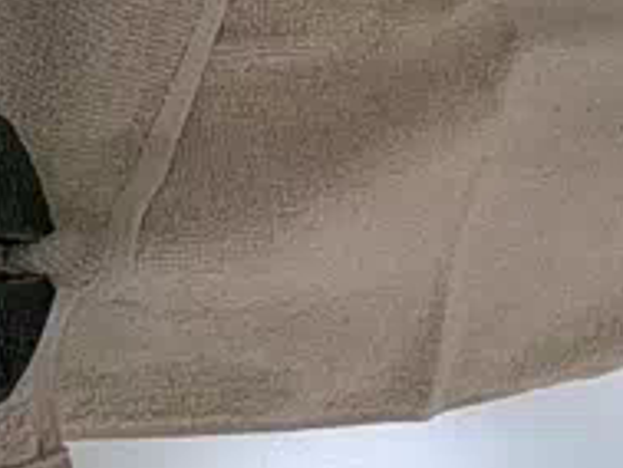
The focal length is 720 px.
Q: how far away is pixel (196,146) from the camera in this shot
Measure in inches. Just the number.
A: 9.5
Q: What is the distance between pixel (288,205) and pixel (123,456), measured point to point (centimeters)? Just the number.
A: 11.3
